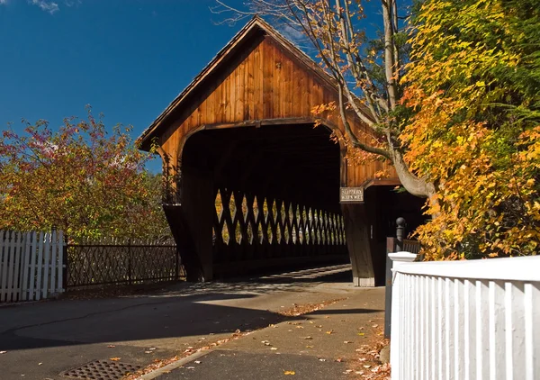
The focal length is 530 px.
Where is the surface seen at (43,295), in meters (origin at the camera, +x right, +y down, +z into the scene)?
(-4.95, 2.31, 11.52)

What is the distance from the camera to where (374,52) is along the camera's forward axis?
1014 cm

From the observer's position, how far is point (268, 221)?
2120cm

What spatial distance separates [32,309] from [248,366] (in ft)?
20.5

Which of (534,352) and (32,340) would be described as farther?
(32,340)

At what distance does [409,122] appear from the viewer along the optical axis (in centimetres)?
791

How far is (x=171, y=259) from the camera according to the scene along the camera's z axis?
53.4ft

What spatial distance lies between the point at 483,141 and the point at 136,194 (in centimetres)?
1186

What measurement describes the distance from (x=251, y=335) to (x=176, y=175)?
328 inches

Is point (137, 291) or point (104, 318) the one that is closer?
point (104, 318)

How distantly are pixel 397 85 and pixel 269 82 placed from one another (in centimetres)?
538

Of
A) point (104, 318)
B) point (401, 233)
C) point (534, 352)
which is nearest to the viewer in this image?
point (534, 352)

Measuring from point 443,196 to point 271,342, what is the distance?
8.99 feet

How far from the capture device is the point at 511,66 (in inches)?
222

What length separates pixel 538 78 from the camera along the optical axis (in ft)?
17.5

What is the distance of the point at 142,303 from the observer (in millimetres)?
10859

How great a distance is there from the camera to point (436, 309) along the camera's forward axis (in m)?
2.45

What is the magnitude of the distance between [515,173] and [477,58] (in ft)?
4.97

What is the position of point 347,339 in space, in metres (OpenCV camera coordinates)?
(1.03, 1.97, 6.98)

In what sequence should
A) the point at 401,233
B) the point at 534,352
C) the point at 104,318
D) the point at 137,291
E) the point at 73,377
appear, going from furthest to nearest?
the point at 137,291, the point at 104,318, the point at 401,233, the point at 73,377, the point at 534,352

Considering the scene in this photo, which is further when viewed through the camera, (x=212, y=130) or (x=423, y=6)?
(x=212, y=130)

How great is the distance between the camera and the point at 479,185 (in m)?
5.00

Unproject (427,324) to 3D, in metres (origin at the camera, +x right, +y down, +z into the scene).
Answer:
(0.80, 0.69, 2.70)
